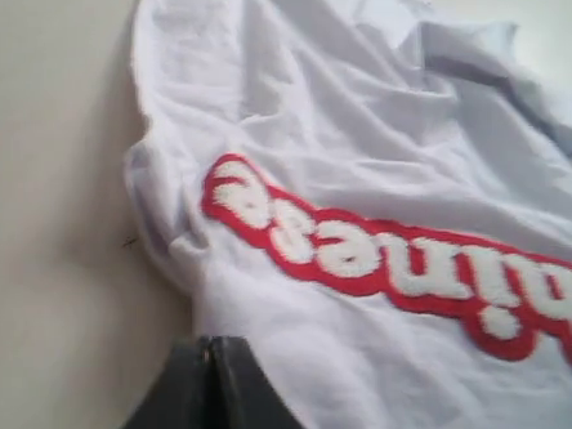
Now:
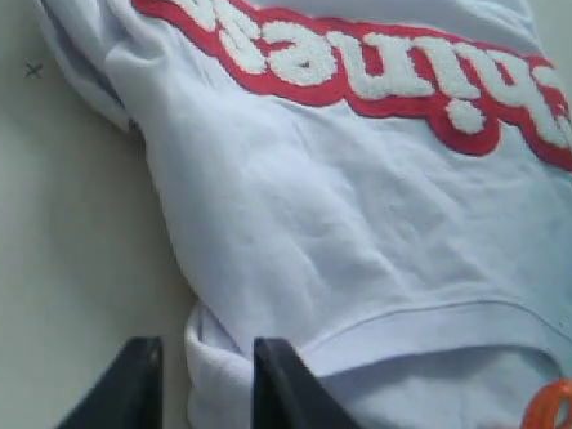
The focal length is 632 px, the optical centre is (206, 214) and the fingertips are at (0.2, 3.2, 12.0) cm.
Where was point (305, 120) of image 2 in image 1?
[339, 307]
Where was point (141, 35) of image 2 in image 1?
[197, 230]
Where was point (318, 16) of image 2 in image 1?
[374, 218]
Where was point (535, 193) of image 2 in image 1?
[564, 405]
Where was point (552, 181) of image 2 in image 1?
out of view
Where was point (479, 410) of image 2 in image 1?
out of view
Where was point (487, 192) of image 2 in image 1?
[511, 396]
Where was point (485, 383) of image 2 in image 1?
out of view
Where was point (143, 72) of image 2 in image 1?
[193, 258]
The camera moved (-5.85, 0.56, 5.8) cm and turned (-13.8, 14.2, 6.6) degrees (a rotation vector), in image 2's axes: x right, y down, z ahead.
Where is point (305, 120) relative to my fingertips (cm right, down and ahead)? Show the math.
Match in image 1: (339, 307)
Lens distortion: small
Without the rotation = (339, 307) rotated by (13.8, -14.2, -6.6) degrees = (181, 147)
Disparity in x = 181 - 305 = -124 px
Pixels from centre = 181 - 206 = -25 px
Depth = (focal length · move right - pixels from centre · move ahead) / disparity = (632 · (-5.85) - (-25) · 5.8) / (-124) = (-3697.2 - (-145)) / (-124) = -3552.2 / (-124) = 28.6 cm
Right of the camera = (x - centre x) · depth / focal length = (305 - 206) · 28.6 / 632 = 4.5 cm
Down from the camera = (y - centre y) · depth / focal length = (120 - 214) · 28.6 / 632 = -4.3 cm
From the fingertips = (right, down, depth) - fingertips = (4.5, -4.3, 28.6) - (0.2, 3.2, 12.0) = (4.3, -7.5, 16.6) cm
Between the fingers? no
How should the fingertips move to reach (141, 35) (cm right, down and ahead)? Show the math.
Match in image 1: (197, 230)
Lens distortion: small
Without the rotation = (197, 230) rotated by (13.8, -14.2, -6.6) degrees = (27, 83)
Disparity in x = 27 - 141 = -114 px
Pixels from centre = 27 - 206 = -179 px
Depth = (focal length · move right - pixels from centre · move ahead) / disparity = (632 · (-5.85) - (-179) · 5.8) / (-114) = (-3697.2 - (-1038.2)) / (-114) = -2659 / (-114) = 23.3 cm
Right of the camera = (x - centre x) · depth / focal length = (141 - 206) · 23.3 / 632 = -2.4 cm
Down from the camera = (y - centre y) · depth / focal length = (35 - 214) · 23.3 / 632 = -6.6 cm
From the fingertips = (right, down, depth) - fingertips = (-2.4, -6.6, 23.3) - (0.2, 3.2, 12.0) = (-2.6, -9.8, 11.3) cm
Between the fingers? no
